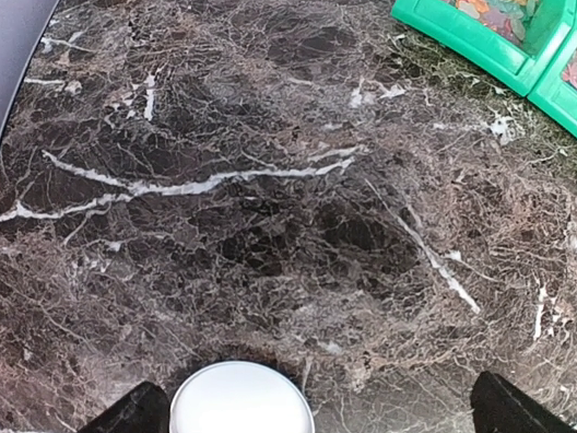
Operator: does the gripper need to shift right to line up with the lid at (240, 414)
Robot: No
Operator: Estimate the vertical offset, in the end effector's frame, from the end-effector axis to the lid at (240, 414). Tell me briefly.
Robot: Move the gripper 102 millimeters down.
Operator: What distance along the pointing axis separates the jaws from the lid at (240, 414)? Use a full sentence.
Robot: The fingertips would draw level with the lid at (240, 414) after a forward move of 64 millimeters.
